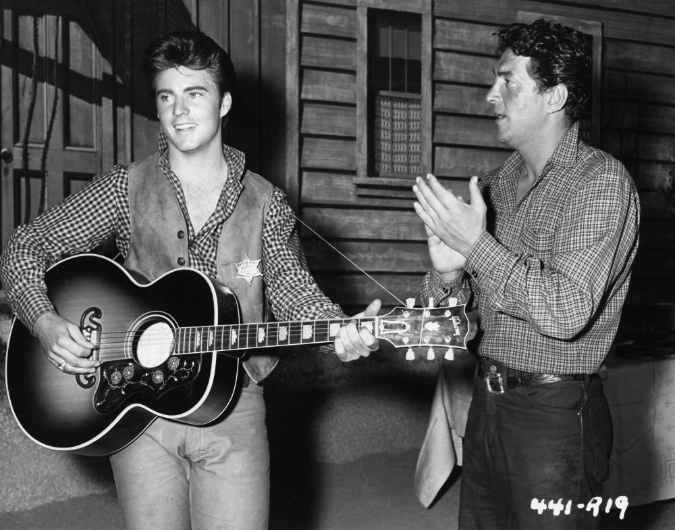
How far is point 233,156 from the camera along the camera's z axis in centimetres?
256

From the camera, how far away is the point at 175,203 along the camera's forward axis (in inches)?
96.7

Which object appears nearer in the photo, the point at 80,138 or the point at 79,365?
the point at 79,365

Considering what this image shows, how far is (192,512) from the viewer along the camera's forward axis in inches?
90.3

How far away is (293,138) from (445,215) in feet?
11.4

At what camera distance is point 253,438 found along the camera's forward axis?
235 cm

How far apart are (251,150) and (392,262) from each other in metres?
1.43

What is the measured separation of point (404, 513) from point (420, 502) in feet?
0.49

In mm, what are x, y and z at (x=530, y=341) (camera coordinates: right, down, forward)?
(646, 253, 2463)

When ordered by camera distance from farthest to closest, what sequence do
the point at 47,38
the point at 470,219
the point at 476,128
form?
the point at 476,128 > the point at 47,38 > the point at 470,219

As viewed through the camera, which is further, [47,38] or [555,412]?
[47,38]

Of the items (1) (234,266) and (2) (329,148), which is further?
(2) (329,148)

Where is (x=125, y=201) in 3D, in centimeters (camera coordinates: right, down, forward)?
(-71, -21, 248)

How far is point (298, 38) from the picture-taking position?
543 centimetres

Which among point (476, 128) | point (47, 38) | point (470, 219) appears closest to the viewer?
point (470, 219)

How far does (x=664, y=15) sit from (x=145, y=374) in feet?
20.9

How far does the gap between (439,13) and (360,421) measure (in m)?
3.28

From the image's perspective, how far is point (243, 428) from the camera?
233 centimetres

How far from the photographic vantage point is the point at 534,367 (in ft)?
8.00

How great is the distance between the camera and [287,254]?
249cm

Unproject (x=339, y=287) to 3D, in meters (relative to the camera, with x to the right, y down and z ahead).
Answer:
(0.01, 0.17, 5.65)

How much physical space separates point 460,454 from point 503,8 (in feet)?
12.4

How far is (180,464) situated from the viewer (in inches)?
91.0
